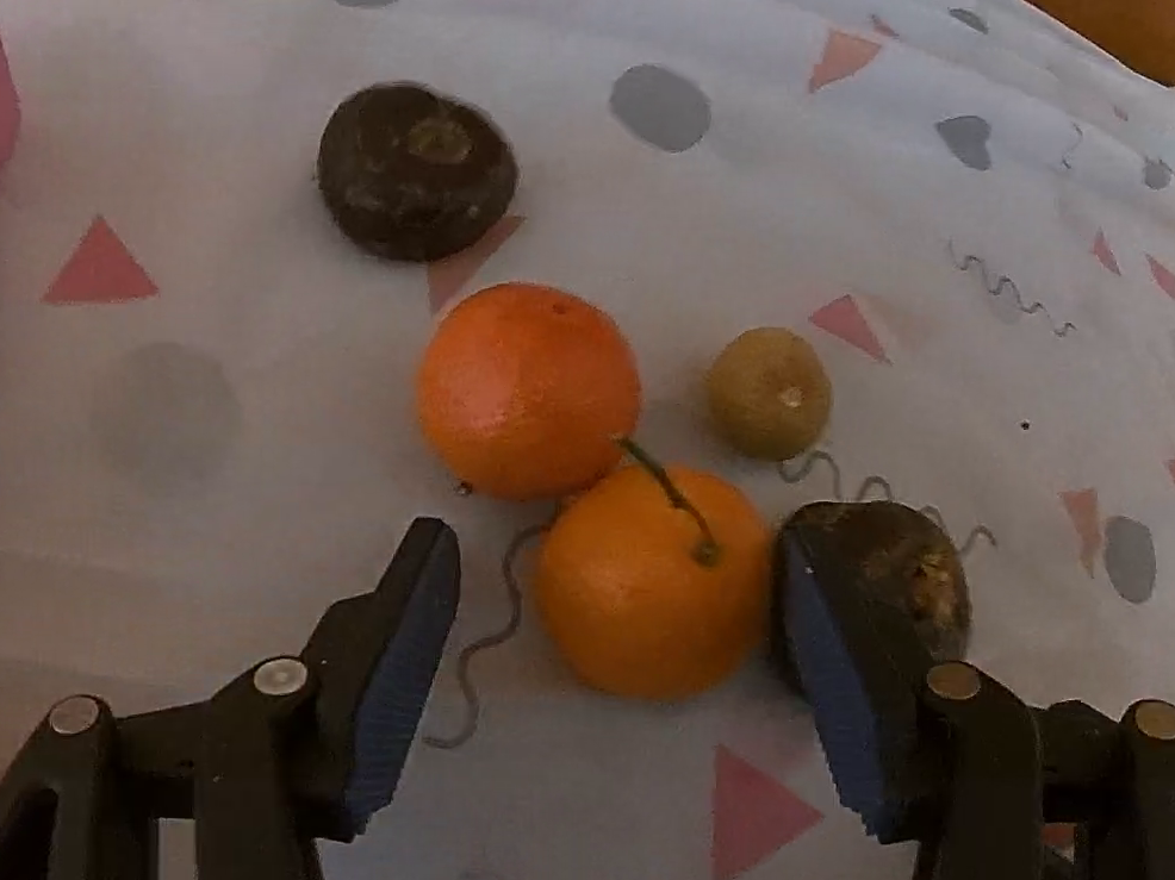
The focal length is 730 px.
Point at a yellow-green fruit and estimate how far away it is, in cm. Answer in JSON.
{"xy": [768, 393], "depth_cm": 14.7}
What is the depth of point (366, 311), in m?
0.144
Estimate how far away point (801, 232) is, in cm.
20.5
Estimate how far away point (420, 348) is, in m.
0.144
